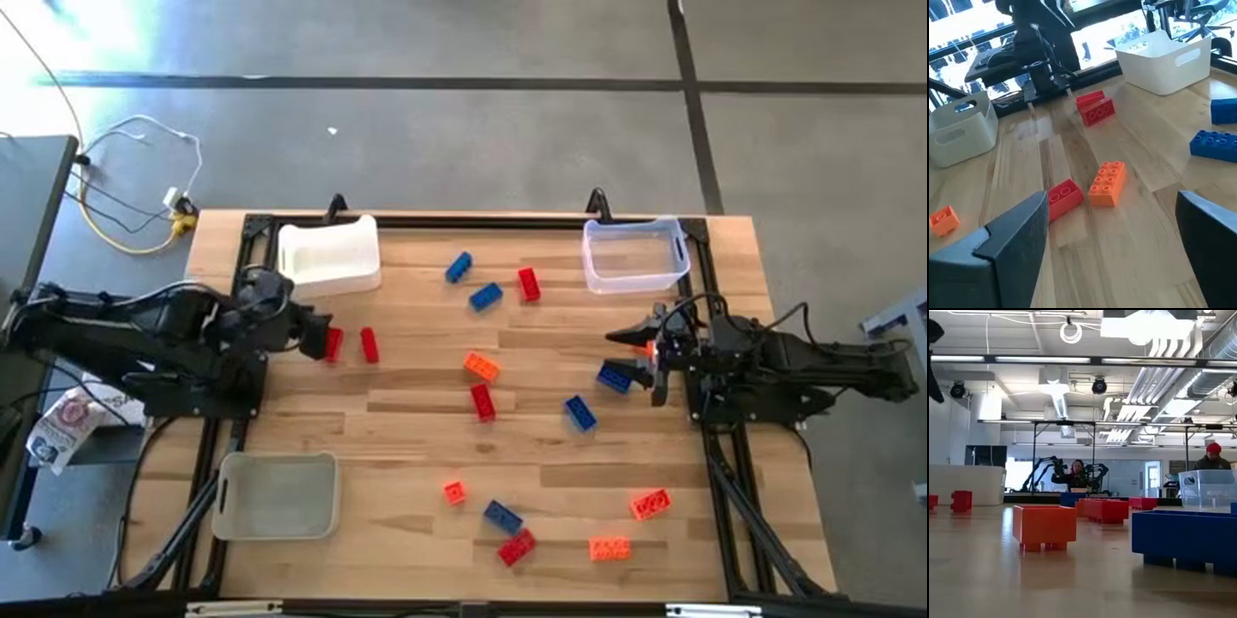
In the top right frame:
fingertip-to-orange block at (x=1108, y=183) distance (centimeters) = 23.9
